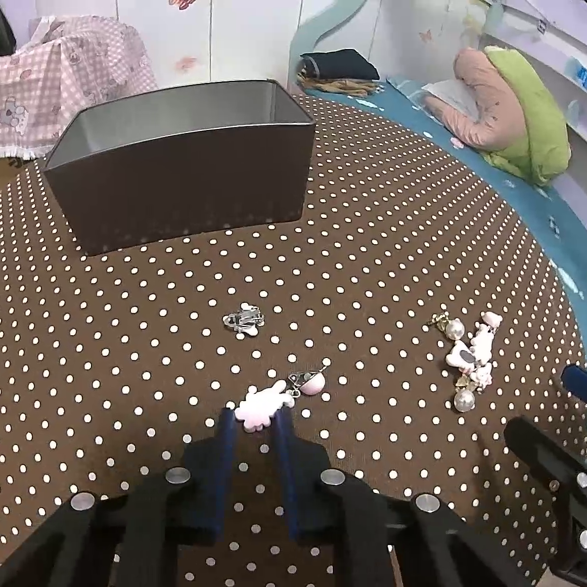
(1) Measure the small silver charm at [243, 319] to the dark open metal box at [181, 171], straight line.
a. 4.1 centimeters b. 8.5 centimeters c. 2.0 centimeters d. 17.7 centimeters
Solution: b
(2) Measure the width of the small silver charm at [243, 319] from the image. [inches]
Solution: 0.7 inches
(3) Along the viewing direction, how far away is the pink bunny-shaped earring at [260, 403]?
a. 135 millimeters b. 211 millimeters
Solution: a
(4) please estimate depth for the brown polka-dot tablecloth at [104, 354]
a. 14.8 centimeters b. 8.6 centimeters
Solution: a
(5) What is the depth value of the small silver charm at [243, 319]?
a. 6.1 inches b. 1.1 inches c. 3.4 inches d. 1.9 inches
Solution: a
